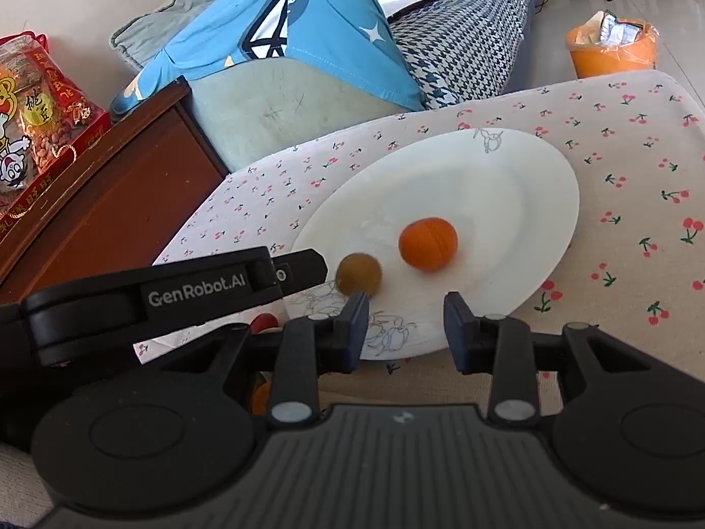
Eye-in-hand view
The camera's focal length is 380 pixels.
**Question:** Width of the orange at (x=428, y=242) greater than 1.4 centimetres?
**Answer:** yes

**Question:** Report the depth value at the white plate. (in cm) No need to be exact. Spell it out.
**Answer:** twenty-four centimetres

